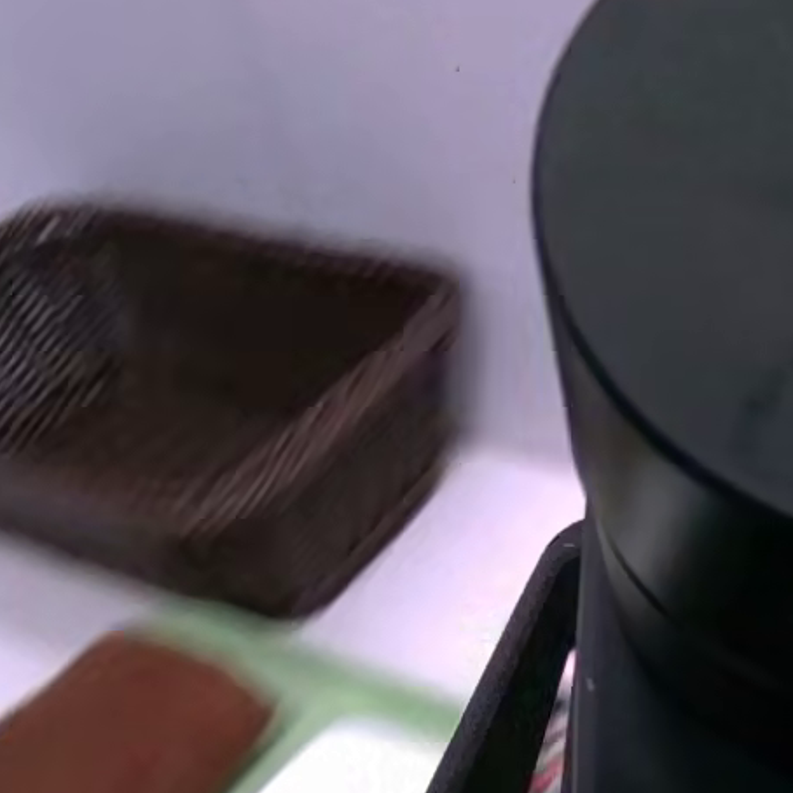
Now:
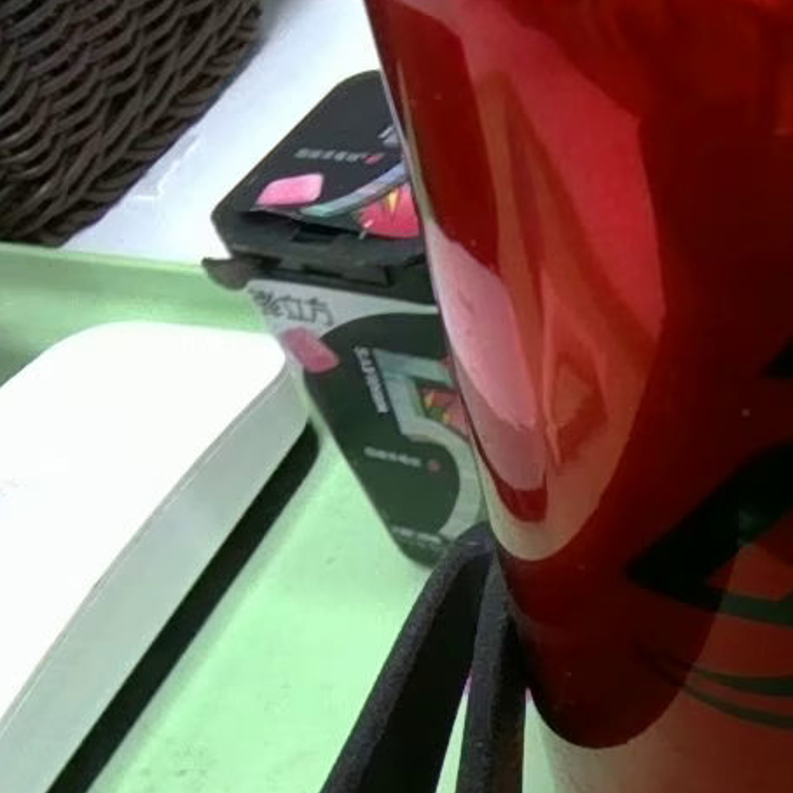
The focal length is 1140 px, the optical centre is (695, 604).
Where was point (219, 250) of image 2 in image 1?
[401, 650]
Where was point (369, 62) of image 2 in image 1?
[507, 512]
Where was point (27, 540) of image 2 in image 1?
out of view
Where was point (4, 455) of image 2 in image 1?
out of view
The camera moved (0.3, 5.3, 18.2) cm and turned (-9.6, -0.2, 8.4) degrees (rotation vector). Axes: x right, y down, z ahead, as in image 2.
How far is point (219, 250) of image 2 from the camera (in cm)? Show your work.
Same point in image 1: (401, 650)
Lens distortion: small
Without the rotation = (401, 650) rotated by (9.6, 0.2, -8.4) degrees = (400, 501)
Shift in y = 501 - 250 = 251 px
Pixels from centre = 501 - 604 = -103 px
Depth = (focal length × move down - pixels from centre × move ahead) / shift = (1140 × 5.3 - (-103) × 18.2) / 251 = (6042 - (-1874.6)) / 251 = 7916.6 / 251 = 31.5 cm
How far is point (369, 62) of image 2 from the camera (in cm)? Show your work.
Same point in image 1: (507, 512)
Lens distortion: small
Without the rotation = (507, 512) rotated by (9.6, 0.2, -8.4) degrees = (480, 345)
Shift in y = 345 - 62 = 283 px
Pixels from centre = 345 - 604 = -259 px
Depth = (focal length × move down - pixels from centre × move ahead) / shift = (1140 × 5.3 - (-259) × 18.2) / 283 = (6042 - (-4713.8)) / 283 = 10755.8 / 283 = 38.0 cm
